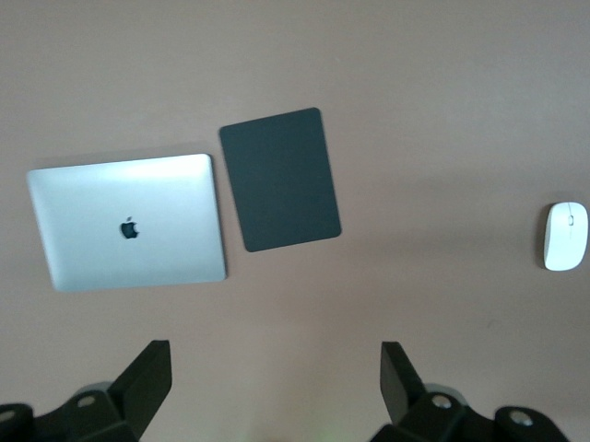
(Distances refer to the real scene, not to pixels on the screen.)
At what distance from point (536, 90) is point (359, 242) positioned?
35.5cm

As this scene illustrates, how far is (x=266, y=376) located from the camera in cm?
64.8

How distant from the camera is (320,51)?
53.5 cm

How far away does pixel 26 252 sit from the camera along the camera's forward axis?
0.612m

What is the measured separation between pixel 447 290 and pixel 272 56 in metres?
0.475

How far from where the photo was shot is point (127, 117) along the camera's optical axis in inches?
22.12

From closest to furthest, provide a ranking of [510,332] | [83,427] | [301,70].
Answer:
[83,427]
[301,70]
[510,332]

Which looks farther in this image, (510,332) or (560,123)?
(510,332)

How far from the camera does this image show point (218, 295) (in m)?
0.618

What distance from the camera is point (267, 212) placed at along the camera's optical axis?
586 millimetres

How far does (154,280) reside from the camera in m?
0.609

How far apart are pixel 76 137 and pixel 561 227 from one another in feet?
2.576

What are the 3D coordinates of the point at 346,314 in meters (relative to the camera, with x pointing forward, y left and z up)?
(0.619, -0.084, -0.155)

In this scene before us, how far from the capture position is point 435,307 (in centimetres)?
61.3

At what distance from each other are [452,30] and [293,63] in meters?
0.239

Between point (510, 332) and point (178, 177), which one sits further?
point (510, 332)

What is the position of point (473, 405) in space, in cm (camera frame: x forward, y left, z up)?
(64.9, -32.2, -33.2)
